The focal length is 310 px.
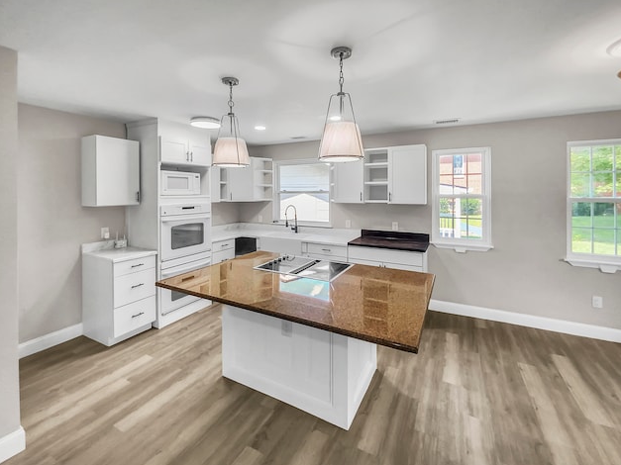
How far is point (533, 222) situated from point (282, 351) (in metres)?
3.22

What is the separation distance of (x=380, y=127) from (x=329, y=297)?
277 cm

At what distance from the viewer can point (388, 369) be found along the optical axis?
108 inches

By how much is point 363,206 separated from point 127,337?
11.1ft

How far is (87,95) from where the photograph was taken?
8.97 feet

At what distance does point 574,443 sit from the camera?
1.91 m

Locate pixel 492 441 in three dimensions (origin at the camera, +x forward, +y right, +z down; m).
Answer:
(1.94, 1.16, 1.33)

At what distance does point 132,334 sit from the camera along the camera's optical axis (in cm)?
342

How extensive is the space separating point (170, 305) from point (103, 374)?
110 cm

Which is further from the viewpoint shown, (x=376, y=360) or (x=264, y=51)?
(x=376, y=360)

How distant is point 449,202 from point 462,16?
2777 millimetres

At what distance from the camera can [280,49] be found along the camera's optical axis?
6.26 ft

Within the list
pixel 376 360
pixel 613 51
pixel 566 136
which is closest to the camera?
pixel 613 51

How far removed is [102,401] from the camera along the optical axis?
2.34m

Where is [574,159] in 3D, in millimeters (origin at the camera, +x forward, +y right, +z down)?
(3401, 2941, -808)

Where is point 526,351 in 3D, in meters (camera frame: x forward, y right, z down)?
(3.05, 2.16, 1.19)

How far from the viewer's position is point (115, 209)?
3.71 metres

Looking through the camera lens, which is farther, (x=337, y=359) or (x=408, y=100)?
(x=408, y=100)

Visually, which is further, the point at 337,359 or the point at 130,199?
the point at 130,199

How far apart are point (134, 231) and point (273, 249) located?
6.08 ft

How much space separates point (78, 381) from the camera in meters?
2.60

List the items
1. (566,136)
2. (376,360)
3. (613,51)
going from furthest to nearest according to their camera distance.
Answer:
(566,136), (376,360), (613,51)

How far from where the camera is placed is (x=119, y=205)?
3.49 meters
